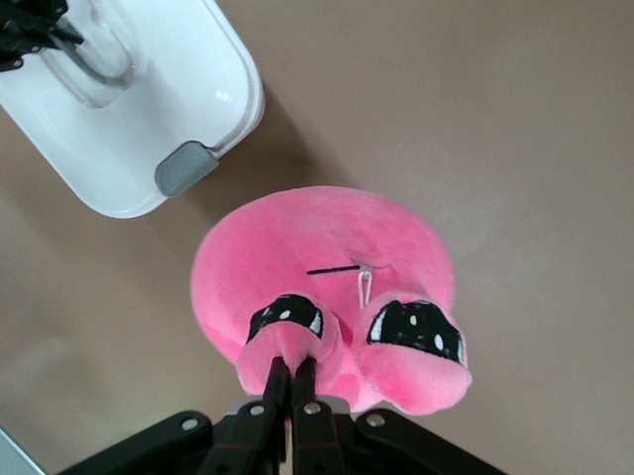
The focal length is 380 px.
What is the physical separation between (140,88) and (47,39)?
7.9 cm

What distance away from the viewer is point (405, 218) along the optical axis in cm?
23.3

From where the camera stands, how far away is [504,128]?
48.8cm

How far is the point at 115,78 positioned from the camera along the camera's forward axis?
1.202ft

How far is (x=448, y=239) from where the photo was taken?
526mm

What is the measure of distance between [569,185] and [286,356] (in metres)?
0.497

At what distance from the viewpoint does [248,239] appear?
221 millimetres

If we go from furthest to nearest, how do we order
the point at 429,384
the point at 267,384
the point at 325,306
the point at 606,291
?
the point at 606,291, the point at 325,306, the point at 429,384, the point at 267,384

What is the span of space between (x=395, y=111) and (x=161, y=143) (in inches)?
11.39

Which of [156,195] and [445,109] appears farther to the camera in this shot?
[445,109]

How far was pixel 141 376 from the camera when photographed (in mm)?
619

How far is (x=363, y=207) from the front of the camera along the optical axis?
23.0 cm

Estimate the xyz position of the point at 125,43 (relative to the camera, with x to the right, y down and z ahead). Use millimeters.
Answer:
(-184, -186, 360)

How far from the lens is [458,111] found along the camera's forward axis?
488mm

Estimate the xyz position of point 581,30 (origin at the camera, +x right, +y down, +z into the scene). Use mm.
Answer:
(314, -251, 456)

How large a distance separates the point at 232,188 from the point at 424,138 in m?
0.268

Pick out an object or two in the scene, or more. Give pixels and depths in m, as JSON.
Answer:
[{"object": "toy", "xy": [327, 268], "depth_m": 0.210}]

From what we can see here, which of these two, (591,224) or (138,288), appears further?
(138,288)
